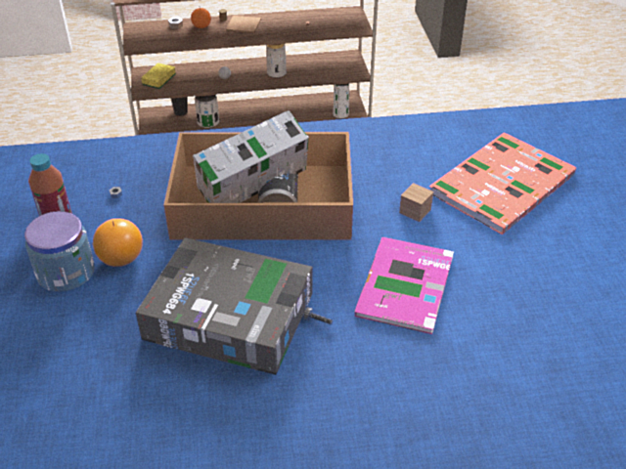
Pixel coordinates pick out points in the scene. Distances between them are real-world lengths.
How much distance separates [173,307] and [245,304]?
0.10 m

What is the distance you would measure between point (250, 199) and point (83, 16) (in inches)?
114.74

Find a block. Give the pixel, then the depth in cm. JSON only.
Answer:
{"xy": [416, 202], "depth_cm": 130.7}

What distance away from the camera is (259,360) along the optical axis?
1.08 m

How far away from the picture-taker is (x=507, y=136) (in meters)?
1.49

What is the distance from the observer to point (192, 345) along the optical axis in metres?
1.11

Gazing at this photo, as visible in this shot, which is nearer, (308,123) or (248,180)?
(248,180)

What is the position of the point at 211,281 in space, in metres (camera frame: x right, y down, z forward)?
(-0.147, 0.069, 1.142)

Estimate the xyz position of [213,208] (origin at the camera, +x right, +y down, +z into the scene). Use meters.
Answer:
(-0.158, -0.041, 1.251)

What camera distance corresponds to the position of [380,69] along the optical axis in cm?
351.4

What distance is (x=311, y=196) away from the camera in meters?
1.37

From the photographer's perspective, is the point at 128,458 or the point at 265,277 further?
the point at 265,277

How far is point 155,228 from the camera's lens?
1.32 metres

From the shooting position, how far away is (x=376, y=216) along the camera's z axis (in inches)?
52.74

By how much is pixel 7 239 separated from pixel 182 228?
0.961 feet

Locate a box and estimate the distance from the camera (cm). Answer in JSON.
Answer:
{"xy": [227, 305], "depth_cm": 110.8}

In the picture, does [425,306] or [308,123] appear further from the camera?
[308,123]

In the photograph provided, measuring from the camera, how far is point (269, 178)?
1300 millimetres

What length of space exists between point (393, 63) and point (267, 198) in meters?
2.41
